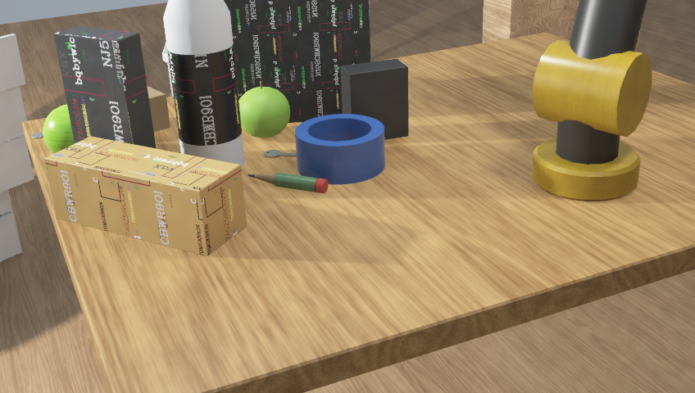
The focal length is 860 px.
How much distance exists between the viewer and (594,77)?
0.885 meters

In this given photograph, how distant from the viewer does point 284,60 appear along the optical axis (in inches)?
45.20

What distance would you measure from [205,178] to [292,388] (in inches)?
9.83

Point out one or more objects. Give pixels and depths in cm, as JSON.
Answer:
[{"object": "box", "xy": [105, 85], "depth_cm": 93.6}, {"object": "marker", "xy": [294, 182], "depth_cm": 97.8}]

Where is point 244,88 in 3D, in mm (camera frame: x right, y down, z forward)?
(-139, -147, 1164)

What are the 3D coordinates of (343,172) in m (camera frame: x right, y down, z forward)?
(-0.004, -0.028, 0.988)

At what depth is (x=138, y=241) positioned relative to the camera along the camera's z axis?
887mm

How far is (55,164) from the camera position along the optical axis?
0.907 metres

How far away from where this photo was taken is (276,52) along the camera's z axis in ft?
3.750

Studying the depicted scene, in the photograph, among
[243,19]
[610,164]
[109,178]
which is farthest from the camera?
[243,19]

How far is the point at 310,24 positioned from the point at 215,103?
0.205 meters

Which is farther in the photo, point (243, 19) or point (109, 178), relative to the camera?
point (243, 19)

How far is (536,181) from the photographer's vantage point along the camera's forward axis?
3.166ft

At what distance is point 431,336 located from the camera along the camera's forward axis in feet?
2.409

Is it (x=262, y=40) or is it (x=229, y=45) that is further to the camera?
(x=262, y=40)

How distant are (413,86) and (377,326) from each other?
646 mm

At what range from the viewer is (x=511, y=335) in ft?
6.786

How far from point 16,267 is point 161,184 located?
1.808m
